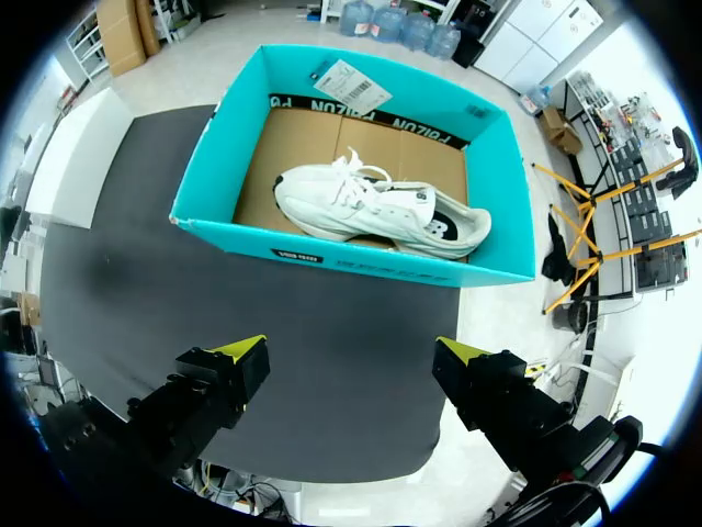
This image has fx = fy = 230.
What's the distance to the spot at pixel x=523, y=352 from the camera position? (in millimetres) It's roughly 1233 mm from the lens.
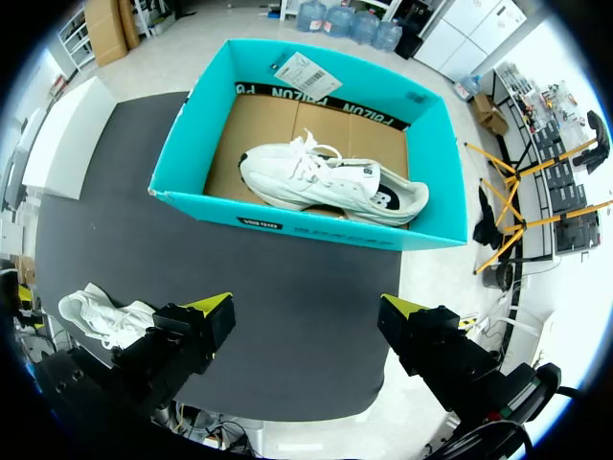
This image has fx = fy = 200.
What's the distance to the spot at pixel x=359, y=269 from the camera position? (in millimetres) It's roughly 348 mm from the lens.
